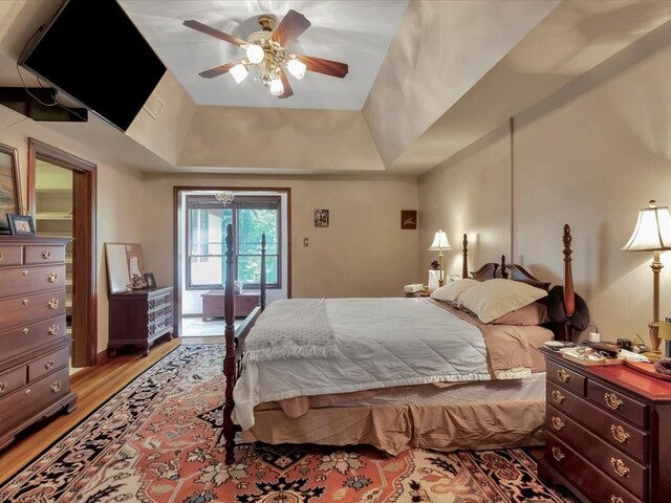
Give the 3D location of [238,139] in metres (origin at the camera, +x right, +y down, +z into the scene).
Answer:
(-1.28, -1.48, 4.41)

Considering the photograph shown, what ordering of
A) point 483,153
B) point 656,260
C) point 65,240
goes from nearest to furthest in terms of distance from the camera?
point 656,260, point 65,240, point 483,153

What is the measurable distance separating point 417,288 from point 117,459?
10.6ft

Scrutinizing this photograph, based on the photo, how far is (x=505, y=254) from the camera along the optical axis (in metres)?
3.06

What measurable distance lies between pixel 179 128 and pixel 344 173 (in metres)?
2.24

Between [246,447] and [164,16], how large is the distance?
314 centimetres

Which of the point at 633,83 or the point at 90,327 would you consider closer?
the point at 633,83

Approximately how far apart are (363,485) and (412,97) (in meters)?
2.99

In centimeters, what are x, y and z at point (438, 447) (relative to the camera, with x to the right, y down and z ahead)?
(66, 126, 213)

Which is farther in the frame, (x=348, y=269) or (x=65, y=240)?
(x=348, y=269)

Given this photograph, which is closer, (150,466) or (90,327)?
(150,466)

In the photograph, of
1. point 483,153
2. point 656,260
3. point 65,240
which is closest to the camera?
point 656,260

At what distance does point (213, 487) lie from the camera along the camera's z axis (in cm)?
182

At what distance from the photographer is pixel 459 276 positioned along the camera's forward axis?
396cm

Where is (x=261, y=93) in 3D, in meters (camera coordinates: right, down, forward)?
(-0.84, -1.79, 3.79)

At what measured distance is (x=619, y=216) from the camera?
1.97m

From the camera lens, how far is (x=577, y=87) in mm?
2232

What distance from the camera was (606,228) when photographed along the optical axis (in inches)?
80.7

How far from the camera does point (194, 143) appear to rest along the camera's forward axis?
438 cm

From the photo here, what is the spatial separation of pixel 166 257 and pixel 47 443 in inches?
119

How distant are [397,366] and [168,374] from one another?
257 cm

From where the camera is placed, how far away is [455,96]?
2441mm

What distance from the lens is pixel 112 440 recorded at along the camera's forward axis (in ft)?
7.40
